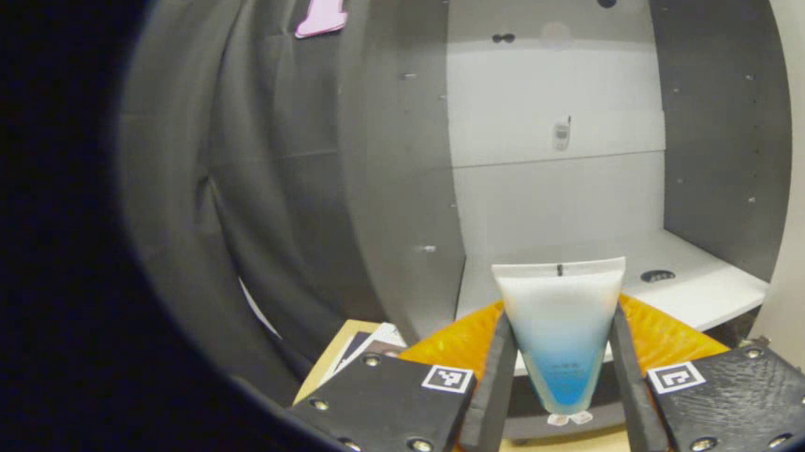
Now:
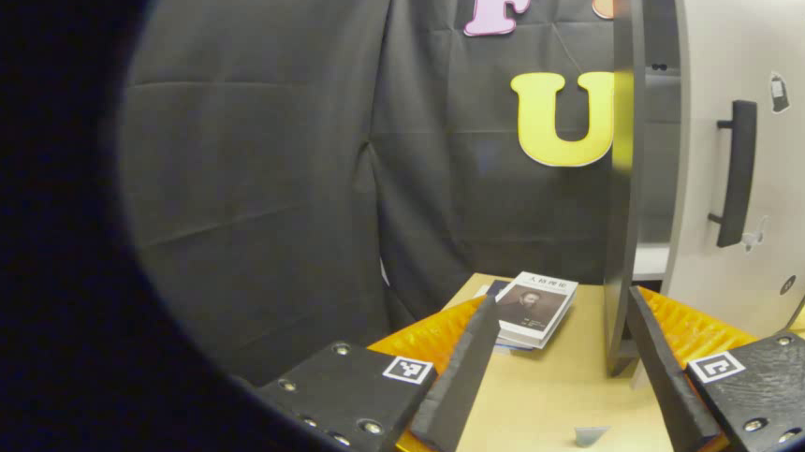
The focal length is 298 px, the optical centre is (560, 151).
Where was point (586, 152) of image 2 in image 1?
hidden
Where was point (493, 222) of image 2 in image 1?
[339, 266]
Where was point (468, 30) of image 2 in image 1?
[299, 31]
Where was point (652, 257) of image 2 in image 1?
hidden
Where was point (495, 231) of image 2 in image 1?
[345, 277]
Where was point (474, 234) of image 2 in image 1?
[325, 282]
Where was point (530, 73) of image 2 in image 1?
hidden
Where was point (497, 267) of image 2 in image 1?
[363, 318]
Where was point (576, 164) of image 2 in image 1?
hidden
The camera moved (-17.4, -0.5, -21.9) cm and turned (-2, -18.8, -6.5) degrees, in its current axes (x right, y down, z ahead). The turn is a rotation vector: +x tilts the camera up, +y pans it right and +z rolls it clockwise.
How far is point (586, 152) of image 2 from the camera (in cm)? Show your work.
Match in image 1: hidden, so can't triangulate
Depth ≈ 91.1 cm
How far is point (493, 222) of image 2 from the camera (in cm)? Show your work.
Match in image 1: (339, 266)
Lens distortion: too large to triangulate
Depth ≈ 95.6 cm
